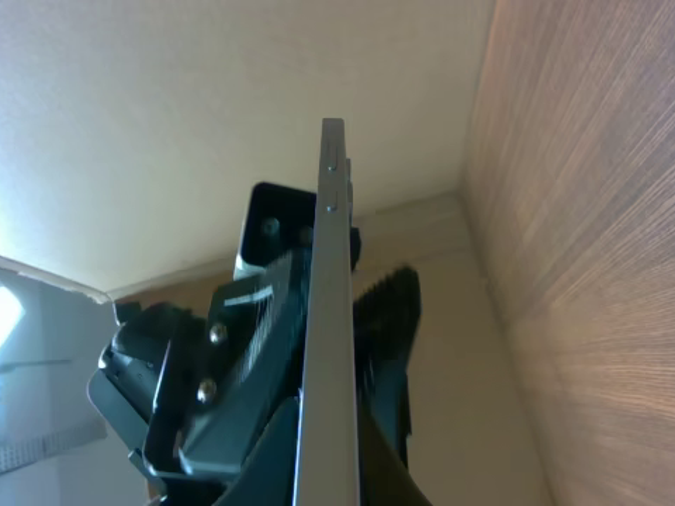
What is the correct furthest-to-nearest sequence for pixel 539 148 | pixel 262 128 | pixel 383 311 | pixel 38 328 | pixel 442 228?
pixel 38 328
pixel 442 228
pixel 262 128
pixel 539 148
pixel 383 311

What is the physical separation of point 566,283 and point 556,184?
10.3cm

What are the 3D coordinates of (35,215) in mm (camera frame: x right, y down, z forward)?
(-412, -51, 608)

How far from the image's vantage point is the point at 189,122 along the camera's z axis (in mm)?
500

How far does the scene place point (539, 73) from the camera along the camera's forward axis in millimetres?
386

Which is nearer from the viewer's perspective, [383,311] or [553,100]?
[383,311]

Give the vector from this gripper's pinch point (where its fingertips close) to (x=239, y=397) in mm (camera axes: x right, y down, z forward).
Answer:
(-25, 6, 32)

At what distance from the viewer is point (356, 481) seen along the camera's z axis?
2.42 inches

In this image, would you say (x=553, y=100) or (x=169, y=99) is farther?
(x=169, y=99)

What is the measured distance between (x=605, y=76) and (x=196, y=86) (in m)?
0.353

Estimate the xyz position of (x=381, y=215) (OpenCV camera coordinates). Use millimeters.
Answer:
(87, -73, 902)

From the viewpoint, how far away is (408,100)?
1.841 feet

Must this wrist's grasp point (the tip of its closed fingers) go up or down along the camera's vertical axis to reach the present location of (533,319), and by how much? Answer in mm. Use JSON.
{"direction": "down", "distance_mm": 53}

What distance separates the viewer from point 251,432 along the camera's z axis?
128mm

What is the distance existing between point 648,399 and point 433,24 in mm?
376

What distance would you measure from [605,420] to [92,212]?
2.213 ft

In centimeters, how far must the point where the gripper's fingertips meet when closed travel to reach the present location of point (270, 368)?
2.9

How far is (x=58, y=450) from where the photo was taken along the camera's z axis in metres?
1.859

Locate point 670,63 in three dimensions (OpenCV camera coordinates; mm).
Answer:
(168, -95, 232)

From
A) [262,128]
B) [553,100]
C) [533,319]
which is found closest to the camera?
[553,100]

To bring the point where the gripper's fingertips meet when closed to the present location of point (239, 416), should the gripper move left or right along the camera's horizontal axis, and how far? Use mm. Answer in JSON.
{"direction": "left", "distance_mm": 25}

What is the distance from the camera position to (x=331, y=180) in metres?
0.125

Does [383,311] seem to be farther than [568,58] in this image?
No

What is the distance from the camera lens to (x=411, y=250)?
2.870ft

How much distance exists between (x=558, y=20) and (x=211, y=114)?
34.2cm

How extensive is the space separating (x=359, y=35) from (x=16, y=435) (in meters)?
2.163

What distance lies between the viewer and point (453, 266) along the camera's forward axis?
855 mm
